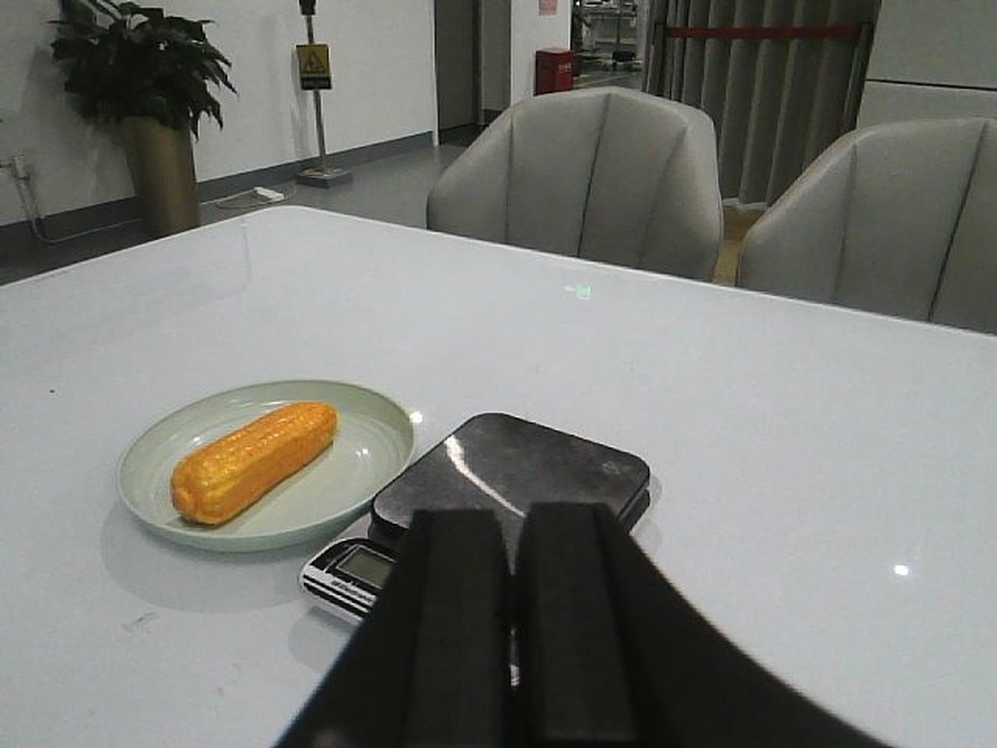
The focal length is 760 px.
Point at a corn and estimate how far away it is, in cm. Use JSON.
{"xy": [226, 476], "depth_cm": 48.1}
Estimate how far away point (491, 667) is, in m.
0.08
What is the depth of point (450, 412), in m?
0.63
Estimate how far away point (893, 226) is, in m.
1.04
